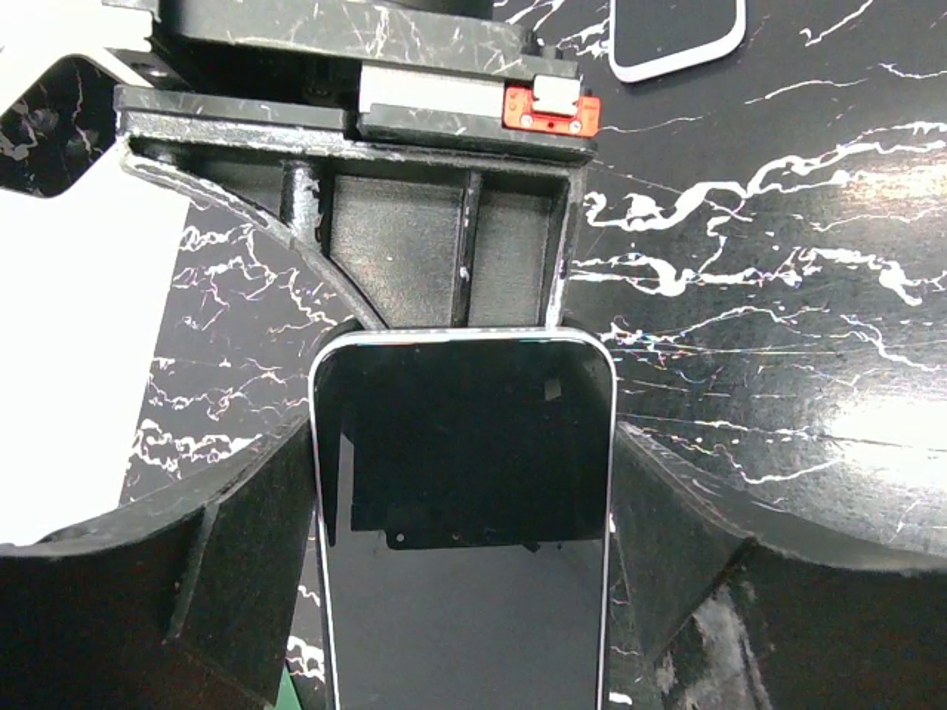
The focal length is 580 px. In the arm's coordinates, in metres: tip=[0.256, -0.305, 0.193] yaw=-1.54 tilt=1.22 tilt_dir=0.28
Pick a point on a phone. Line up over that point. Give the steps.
Phone: at (463, 505)
Where the gripper would land: (468, 435)
Error right in the picture ≈ 0.002 m
Error up in the picture ≈ -0.018 m
Picture right, in the arm's axes = (cos(yaw), sin(yaw)) = (cos(-1.54), sin(-1.54)) = (0.031, -1.000)
Picture up, in the arm's axes = (-sin(yaw), cos(yaw)) = (1.000, 0.031)
Move = error right × picture right + error up × picture up = 0.002 × (0.031, -1.000) + (-0.018) × (1.000, 0.031) = (-0.018, -0.003) m
Goal = tip + move = (0.256, -0.305) + (-0.018, -0.003) = (0.238, -0.308) m
Length of the move = √((-0.018)² + (-0.003)²) = 0.018 m
Lined up to begin with (within 0.02 m)? 0.018 < 0.02, so yes
